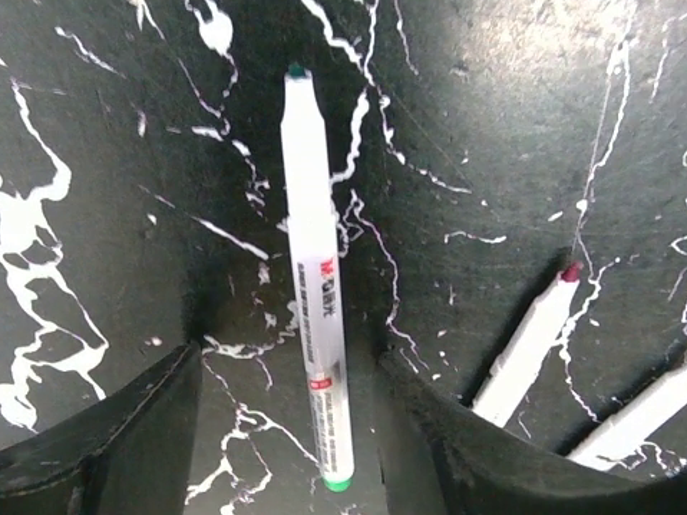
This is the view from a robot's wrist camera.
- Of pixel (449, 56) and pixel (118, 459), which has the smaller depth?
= pixel (118, 459)
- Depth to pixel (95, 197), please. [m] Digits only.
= 0.116
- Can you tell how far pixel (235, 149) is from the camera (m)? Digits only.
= 0.110
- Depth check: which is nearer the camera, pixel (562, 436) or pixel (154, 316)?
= pixel (154, 316)
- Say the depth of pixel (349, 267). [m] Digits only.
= 0.129
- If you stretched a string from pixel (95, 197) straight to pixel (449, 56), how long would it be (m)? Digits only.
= 0.076
